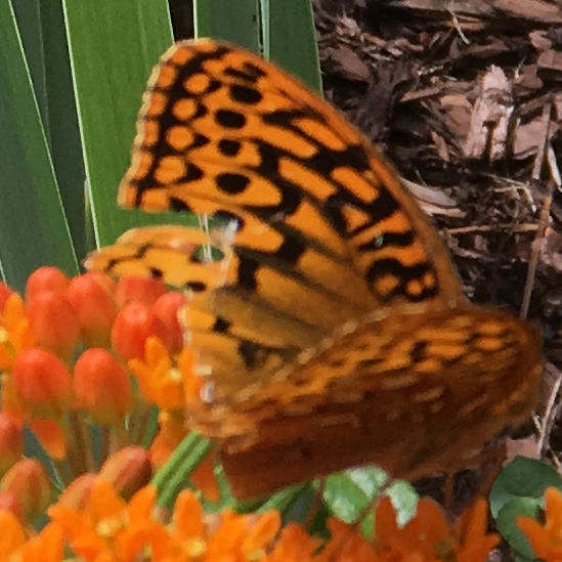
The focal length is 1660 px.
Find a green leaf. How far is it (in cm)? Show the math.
Position in the image: (364, 493)
Edges: (323, 491), (417, 500)
Span in pixels = sqrt((417 - 323)^2 + (500 - 491)^2) = 94 px
True span: about 1.1 cm
Distance from the camera = focal length * true span / span in pixels = 1660 * 1.1 / 94 = 19.4 cm
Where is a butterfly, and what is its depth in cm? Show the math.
Position in the image: (308, 283)
Edges: (155, 68), (449, 470)
Span in pixels = sqrt((449 - 155)^2 + (470 - 68)^2) = 498 px
True span: about 4.7 cm
Distance from the camera = focal length * true span / span in pixels = 1660 * 4.7 / 498 = 15.7 cm
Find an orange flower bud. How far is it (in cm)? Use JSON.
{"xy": [102, 386], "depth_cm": 16.1}
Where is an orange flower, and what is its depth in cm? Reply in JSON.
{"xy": [159, 376], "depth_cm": 16.1}
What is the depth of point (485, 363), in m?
0.143
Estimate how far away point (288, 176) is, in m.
0.159
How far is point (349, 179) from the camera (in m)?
0.160
